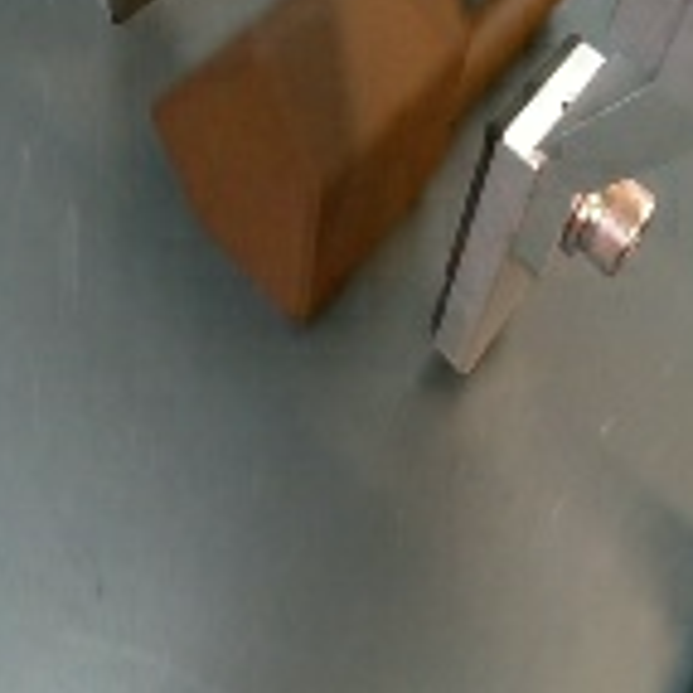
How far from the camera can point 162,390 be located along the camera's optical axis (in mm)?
128

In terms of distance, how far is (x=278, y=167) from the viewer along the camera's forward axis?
0.117 meters

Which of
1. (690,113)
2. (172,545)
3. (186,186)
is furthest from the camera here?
(186,186)

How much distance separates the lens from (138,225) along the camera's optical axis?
14.2 cm

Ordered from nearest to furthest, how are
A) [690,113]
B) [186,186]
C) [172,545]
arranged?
[690,113], [172,545], [186,186]

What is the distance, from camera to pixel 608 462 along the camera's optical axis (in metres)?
0.135

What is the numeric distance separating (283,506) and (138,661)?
0.094 feet

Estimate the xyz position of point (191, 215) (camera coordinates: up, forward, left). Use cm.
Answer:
(1.9, 14.5, 3.0)

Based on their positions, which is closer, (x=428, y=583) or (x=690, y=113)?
(x=690, y=113)

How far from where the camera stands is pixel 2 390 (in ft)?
0.403

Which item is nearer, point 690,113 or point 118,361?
point 690,113

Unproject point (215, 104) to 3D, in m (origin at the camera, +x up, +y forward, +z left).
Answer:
(0.029, 0.120, 0.021)

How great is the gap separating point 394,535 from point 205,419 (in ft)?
0.111

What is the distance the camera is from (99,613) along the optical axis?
0.361 ft

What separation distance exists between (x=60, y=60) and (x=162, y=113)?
4.4 cm

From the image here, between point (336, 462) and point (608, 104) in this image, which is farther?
point (336, 462)

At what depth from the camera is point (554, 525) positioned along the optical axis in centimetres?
12.8

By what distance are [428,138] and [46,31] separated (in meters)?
0.090

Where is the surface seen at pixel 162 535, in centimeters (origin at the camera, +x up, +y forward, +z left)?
(-2.2, 11.7, 2.9)

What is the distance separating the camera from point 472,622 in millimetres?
119

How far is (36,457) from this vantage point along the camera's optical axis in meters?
0.119

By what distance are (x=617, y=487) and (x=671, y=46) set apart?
0.194 feet

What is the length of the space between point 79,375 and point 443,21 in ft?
0.252
